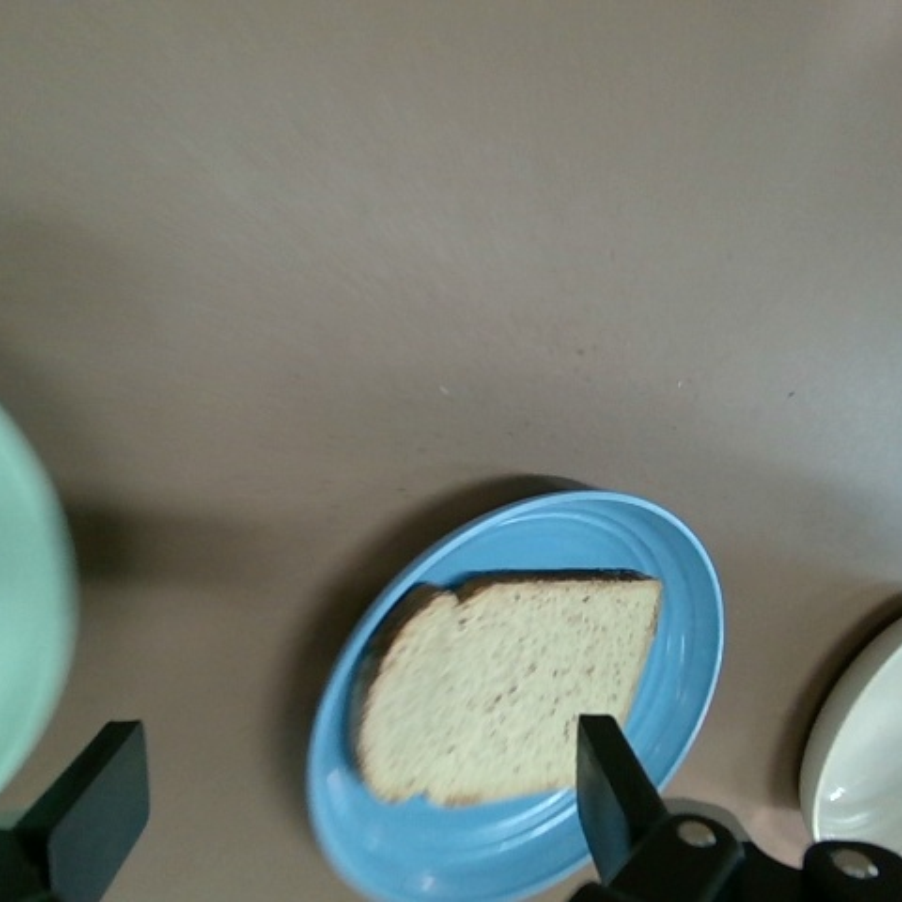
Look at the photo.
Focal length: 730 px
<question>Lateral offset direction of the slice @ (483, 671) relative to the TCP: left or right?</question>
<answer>right</answer>
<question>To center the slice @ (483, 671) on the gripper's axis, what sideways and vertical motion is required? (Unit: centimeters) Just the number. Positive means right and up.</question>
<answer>(4.0, -3.7)</answer>
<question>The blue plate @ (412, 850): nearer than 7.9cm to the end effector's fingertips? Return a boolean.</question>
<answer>false</answer>
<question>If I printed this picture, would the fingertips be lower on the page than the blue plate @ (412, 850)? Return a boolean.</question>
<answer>false</answer>
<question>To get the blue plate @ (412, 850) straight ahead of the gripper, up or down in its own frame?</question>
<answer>down</answer>
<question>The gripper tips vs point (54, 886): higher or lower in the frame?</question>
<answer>higher</answer>
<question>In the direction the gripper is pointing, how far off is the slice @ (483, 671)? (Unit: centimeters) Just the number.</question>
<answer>13.3</answer>
